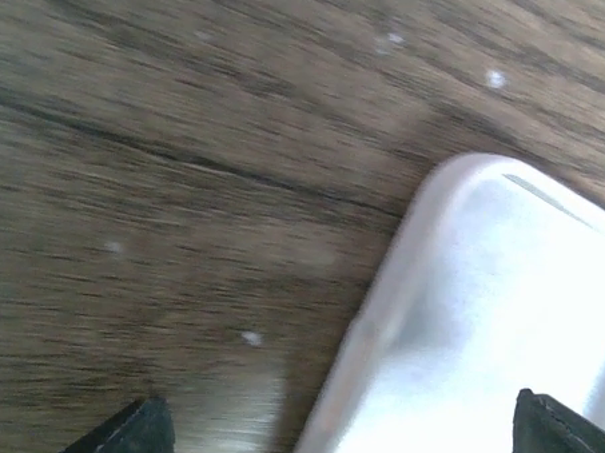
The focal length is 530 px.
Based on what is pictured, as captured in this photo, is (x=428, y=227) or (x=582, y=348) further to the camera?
(x=582, y=348)

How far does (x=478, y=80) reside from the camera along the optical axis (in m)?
0.107

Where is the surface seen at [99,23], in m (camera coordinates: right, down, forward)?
(-0.032, -0.032, 0.086)

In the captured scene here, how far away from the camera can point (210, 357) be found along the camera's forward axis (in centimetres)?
10.0

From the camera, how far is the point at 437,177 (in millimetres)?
108

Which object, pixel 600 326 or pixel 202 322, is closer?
pixel 202 322

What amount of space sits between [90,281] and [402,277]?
0.060 metres

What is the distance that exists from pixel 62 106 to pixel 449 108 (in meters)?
0.071

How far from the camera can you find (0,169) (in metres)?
0.085

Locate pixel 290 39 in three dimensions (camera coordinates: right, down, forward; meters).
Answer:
(-0.002, -0.033, 0.095)

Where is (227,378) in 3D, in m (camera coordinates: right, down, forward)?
(-0.014, 0.029, 0.101)

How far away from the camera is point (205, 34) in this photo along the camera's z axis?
0.296 feet

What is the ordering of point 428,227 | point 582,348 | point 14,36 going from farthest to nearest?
point 582,348, point 428,227, point 14,36

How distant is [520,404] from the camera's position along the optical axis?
0.088 meters

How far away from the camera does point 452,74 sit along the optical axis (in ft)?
0.345

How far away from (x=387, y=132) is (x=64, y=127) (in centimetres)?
5.7

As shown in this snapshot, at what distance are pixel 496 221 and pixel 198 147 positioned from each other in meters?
0.065

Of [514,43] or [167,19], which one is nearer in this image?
[167,19]

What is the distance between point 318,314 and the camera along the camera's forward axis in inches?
4.12

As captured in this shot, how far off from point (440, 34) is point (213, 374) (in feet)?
0.263

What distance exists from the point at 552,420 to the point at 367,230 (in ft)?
0.157

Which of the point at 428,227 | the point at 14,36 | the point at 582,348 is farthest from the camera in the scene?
the point at 582,348

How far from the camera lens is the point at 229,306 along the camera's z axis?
0.099m
